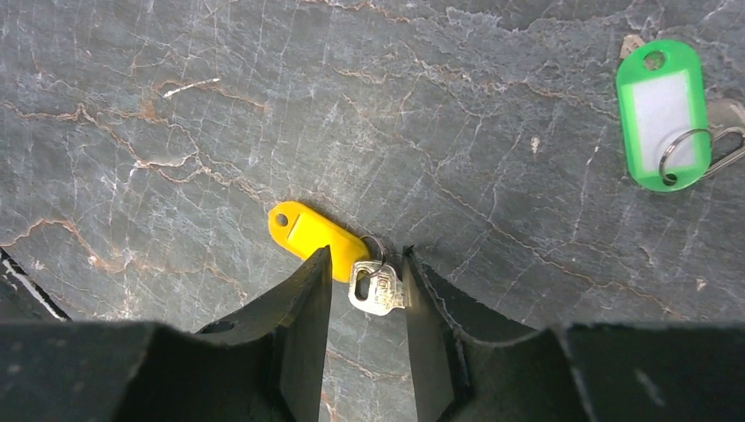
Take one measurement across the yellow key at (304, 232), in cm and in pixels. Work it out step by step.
True size ≈ 4.3 cm
Endpoints: (269, 211), (353, 262)
Size in pixels = √((353 − 269)² + (262 − 211)²) = 98 px
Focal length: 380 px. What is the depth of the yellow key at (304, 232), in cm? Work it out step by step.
Distance = focal length × true size ÷ size in pixels = 380 × 4.3 ÷ 98 = 16.7 cm
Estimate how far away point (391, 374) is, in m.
0.165
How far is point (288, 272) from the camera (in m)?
0.175
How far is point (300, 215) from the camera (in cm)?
16.3
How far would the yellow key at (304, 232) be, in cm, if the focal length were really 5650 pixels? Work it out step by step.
Distance = focal length × true size ÷ size in pixels = 5650 × 4.3 ÷ 98 = 247.9 cm
